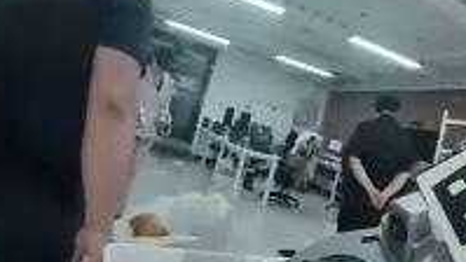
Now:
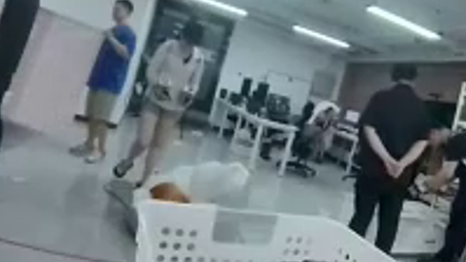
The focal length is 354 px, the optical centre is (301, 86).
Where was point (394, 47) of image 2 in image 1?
[376, 76]
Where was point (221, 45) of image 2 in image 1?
[204, 74]
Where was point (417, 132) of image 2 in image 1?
[400, 162]
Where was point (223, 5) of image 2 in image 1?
[207, 35]
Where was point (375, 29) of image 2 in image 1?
[358, 58]
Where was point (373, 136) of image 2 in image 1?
[357, 166]
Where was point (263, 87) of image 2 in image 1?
[245, 117]
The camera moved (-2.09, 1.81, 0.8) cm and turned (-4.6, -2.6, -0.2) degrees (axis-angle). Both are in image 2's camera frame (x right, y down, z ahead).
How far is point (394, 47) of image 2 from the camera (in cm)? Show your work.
Same point in image 1: (376, 76)
Lens distortion: small
Corrected for the turn = (376, 76) rotated by (4.6, 2.6, 0.2) degrees = (394, 47)
Shift in x = 394 - 394 = 0 px, too small to triangulate
Depth by eye ≈ 541.6 cm
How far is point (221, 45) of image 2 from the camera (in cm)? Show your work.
Same point in image 1: (204, 74)
Lens distortion: small
Corrected for the turn = (204, 74) rotated by (4.6, 2.6, 0.2) degrees = (221, 45)
Shift in x = 221 - 221 = 0 px, too small to triangulate
Depth by eye ≈ 542.3 cm
